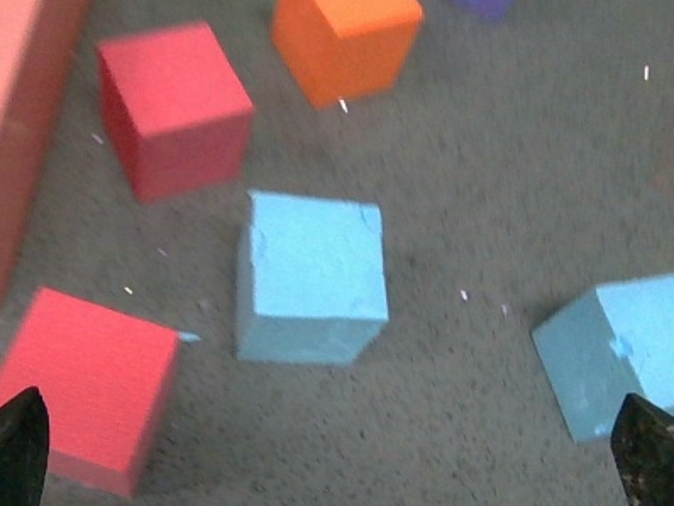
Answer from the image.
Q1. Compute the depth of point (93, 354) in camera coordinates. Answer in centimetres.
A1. 25.3 centimetres

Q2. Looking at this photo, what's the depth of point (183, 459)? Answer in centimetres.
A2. 30.1 centimetres

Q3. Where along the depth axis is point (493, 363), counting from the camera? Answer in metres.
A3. 0.370 metres

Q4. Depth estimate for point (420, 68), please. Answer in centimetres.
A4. 47.5 centimetres

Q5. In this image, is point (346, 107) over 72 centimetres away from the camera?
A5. No

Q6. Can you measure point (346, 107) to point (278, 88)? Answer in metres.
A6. 0.044 metres

